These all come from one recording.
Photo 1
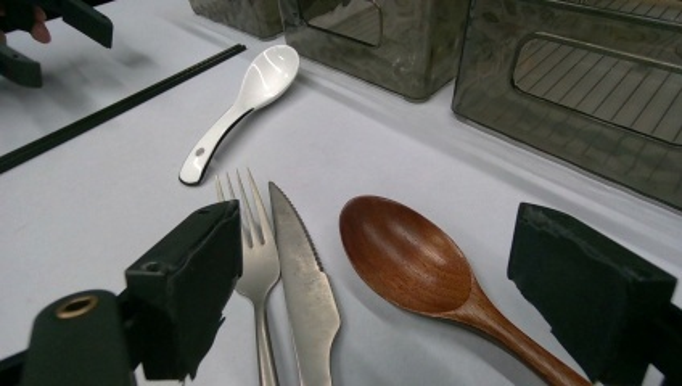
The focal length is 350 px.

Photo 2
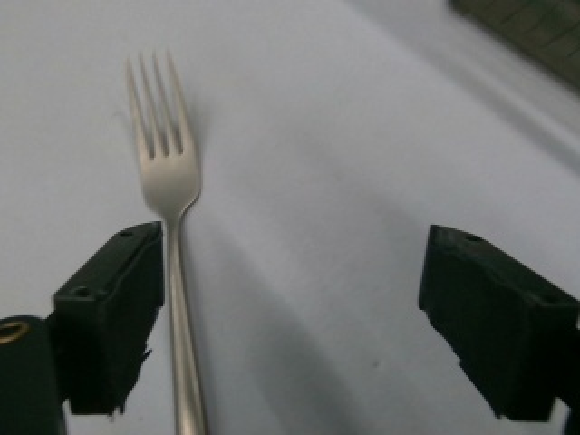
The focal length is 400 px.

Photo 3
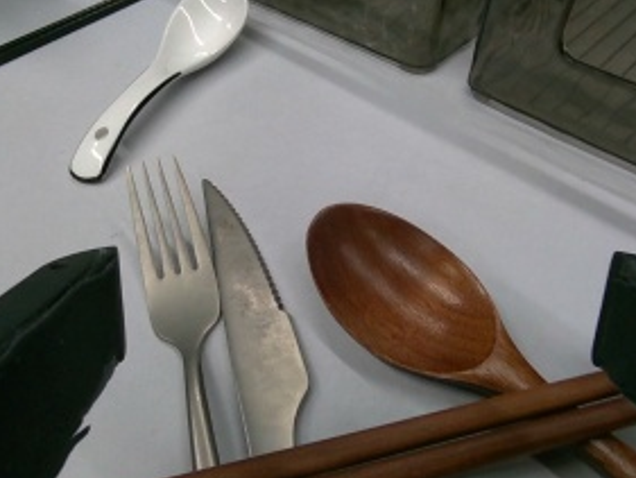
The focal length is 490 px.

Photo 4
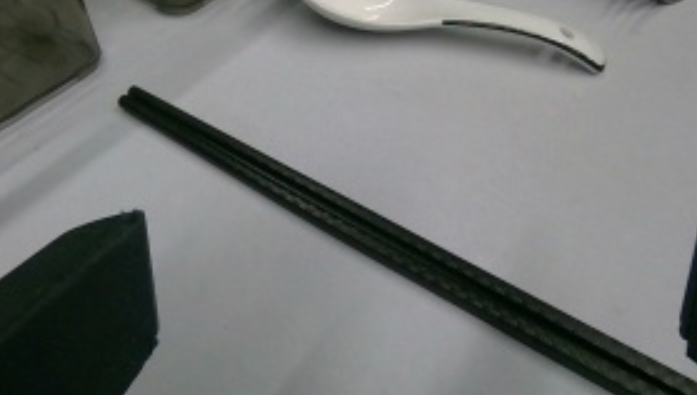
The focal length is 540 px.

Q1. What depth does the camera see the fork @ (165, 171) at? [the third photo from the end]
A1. Around 153 mm.

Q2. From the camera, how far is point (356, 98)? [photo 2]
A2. Around 172 mm.

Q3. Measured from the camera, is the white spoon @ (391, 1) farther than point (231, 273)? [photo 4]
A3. yes

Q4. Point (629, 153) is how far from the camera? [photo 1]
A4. The depth is 162 mm.

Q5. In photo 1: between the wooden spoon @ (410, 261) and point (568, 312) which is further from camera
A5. The farther one is the wooden spoon @ (410, 261).

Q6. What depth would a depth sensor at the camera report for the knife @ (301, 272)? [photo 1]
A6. It's about 160 mm away.

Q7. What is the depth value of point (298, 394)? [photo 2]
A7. The depth is 125 mm.

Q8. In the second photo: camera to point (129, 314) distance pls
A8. Around 73 mm.

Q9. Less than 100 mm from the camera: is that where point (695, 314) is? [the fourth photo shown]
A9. yes

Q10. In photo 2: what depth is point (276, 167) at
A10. Close to 157 mm.

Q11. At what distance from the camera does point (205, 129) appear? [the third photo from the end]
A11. That's 163 mm.

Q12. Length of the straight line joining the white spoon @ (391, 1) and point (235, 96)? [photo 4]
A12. Looks like 75 mm.

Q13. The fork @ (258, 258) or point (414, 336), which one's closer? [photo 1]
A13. Going with point (414, 336).

